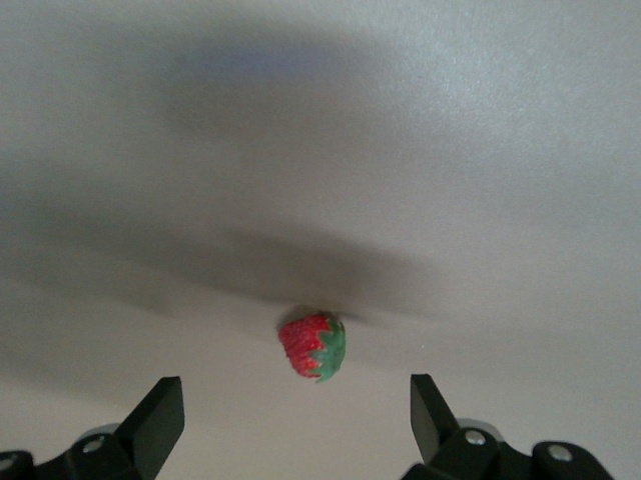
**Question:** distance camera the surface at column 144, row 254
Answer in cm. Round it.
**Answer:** 20

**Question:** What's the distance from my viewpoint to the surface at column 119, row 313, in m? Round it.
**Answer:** 0.21

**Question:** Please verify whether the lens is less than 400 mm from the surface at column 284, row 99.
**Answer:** yep

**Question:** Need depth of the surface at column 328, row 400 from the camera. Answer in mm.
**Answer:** 231

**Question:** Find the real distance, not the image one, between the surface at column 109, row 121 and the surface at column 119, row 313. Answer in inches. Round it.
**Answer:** 4

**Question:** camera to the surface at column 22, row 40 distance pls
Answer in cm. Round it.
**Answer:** 16

